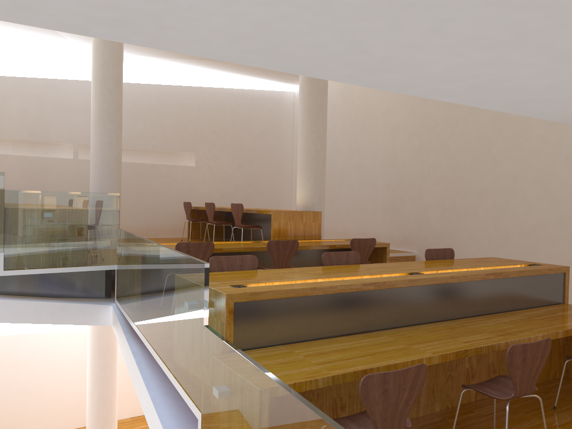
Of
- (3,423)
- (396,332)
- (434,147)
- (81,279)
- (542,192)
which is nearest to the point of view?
(396,332)

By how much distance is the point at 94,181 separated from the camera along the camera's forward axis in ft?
22.9

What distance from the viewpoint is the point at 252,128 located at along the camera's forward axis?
10223mm

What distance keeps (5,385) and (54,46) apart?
5.65m

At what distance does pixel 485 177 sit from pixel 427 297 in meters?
3.79

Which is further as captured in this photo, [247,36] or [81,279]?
[81,279]

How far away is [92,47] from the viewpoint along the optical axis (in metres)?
6.99

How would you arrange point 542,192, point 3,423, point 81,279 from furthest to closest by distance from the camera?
1. point 3,423
2. point 542,192
3. point 81,279

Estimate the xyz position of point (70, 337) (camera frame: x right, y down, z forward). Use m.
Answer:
(-3.73, 2.13, 8.55)

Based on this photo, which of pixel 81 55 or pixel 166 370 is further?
pixel 81 55

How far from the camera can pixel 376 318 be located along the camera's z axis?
3.14m

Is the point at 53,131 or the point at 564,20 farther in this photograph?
the point at 53,131

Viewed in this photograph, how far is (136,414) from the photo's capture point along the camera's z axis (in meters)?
9.18

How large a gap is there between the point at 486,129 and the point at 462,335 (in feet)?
14.1

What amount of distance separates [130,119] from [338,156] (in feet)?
12.7

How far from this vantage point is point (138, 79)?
913cm

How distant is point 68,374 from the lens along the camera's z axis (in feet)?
28.1

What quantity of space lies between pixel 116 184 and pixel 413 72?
699cm

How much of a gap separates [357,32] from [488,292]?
3.64 m

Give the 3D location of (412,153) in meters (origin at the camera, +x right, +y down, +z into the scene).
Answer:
(1.97, -0.95, 7.73)

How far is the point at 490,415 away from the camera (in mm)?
3339

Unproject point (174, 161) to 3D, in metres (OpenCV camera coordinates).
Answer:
(-2.17, -1.04, 9.63)

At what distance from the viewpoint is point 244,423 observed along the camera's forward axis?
201 centimetres
